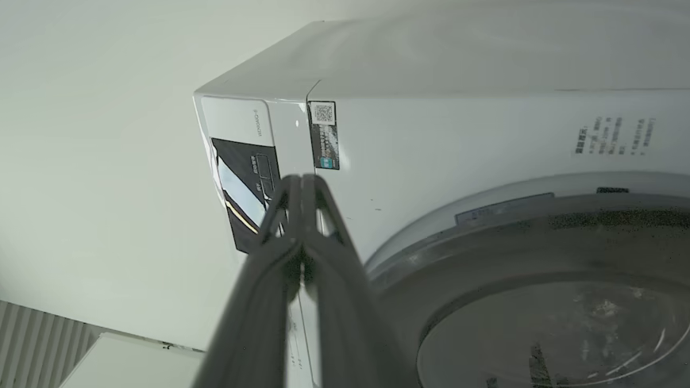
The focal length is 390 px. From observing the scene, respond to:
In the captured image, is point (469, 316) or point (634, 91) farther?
point (469, 316)

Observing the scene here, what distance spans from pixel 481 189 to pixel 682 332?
0.31m

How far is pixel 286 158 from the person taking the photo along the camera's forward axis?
379 mm

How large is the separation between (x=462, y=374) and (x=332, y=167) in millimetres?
321

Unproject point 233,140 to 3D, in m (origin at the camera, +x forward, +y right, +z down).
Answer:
(0.383, -0.113, -0.055)

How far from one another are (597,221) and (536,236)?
0.131 ft

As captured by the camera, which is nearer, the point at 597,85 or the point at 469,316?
the point at 597,85

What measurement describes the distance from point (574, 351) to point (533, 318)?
0.08 m

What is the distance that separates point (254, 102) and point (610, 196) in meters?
0.29

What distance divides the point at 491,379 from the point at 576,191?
30.3 centimetres

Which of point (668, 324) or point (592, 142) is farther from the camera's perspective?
point (668, 324)

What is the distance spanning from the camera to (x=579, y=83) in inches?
12.26

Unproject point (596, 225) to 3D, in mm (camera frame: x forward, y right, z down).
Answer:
(294, 173, 21)

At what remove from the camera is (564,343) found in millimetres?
509

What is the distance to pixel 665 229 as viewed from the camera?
285 millimetres

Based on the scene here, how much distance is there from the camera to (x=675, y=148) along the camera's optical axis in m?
0.31

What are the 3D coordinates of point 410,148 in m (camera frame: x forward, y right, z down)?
(0.347, 0.055, -0.040)

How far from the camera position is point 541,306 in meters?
0.48

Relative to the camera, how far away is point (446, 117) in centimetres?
32.6

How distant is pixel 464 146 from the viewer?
33.6cm

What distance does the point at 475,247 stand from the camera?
12.82 inches
